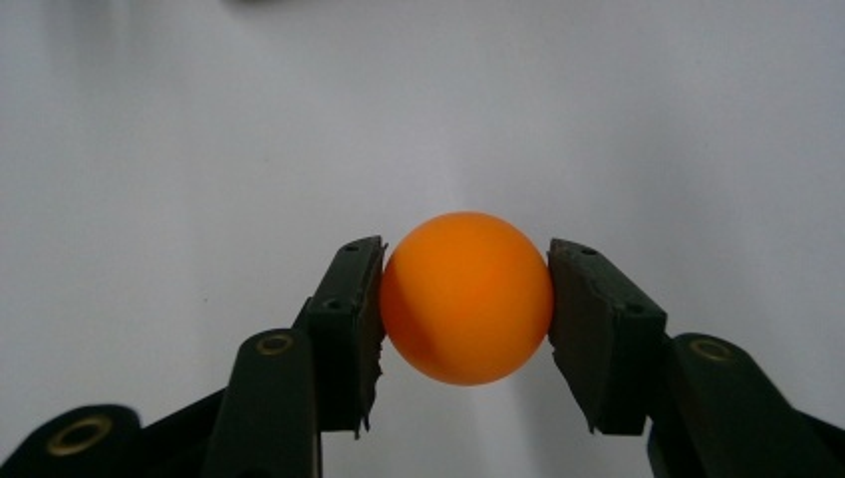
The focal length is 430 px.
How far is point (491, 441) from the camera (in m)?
0.177
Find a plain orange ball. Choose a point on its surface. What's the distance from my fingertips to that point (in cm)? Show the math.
Where the fingertips would meet: pixel (456, 264), depth ≈ 11.2 cm
Plain orange ball: pixel (465, 299), depth ≈ 7.0 cm
Ahead = object depth - fingertip depth = 7.0 - 11.2 = -4.2 cm
Right of the fingertips ≈ -0.2 cm
Down from the fingertips ≈ 0.3 cm
Straight-line distance = sqrt(ahead^2 + right^2 + down^2) = sqrt((-4.2)^2 + (-0.2)^2 + 0.3^2) = 4.2 cm
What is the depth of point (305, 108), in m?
0.219
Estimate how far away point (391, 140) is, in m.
0.211
